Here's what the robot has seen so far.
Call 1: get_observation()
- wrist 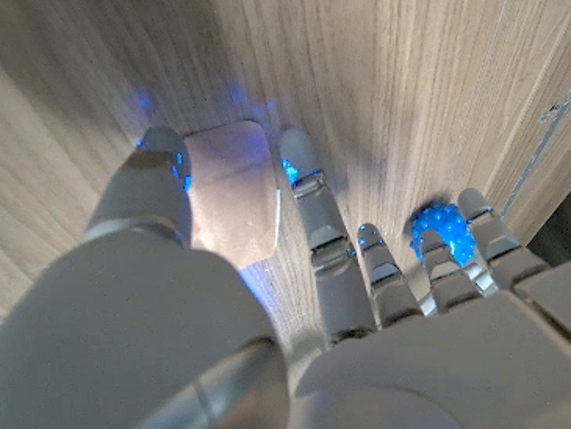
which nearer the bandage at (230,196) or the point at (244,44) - The point at (244,44)
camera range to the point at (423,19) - 17 cm
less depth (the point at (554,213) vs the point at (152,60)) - The point at (152,60)
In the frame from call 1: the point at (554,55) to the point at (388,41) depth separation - 7 cm
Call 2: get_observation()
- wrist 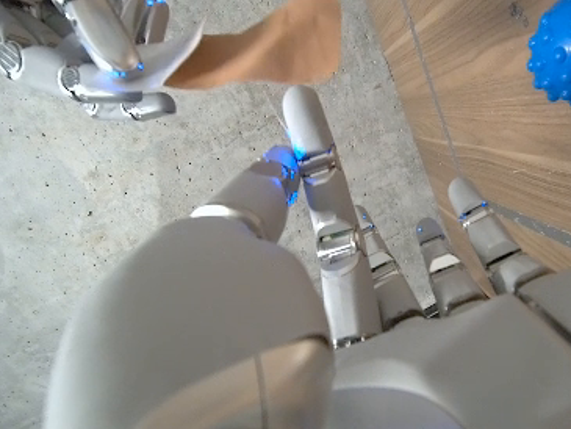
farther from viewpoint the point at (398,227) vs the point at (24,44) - The point at (398,227)
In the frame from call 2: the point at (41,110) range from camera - 83 cm
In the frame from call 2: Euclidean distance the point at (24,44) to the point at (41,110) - 73 cm
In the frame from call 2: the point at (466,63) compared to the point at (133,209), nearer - The point at (466,63)
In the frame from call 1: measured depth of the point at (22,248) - 16 cm
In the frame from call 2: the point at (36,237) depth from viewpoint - 88 cm
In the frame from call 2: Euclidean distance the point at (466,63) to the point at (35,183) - 87 cm
